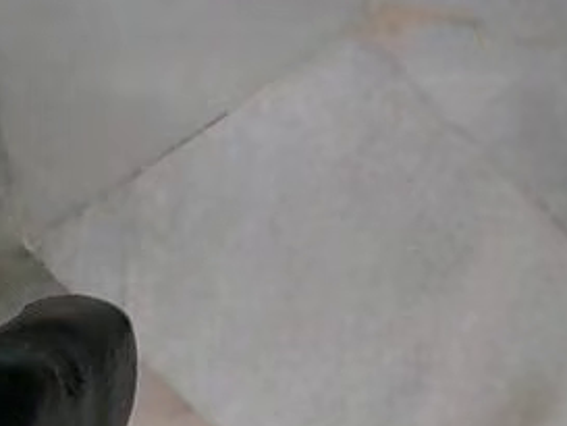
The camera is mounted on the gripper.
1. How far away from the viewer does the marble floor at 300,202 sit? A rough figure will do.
Estimated at 64 cm.
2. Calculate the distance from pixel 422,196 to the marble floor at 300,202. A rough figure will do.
Just about 9 cm.
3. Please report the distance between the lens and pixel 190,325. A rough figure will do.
The depth is 67 cm.
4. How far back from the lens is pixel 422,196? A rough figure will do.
Roughly 62 cm.
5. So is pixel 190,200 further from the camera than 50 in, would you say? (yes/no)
no
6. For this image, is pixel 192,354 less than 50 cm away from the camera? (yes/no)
no
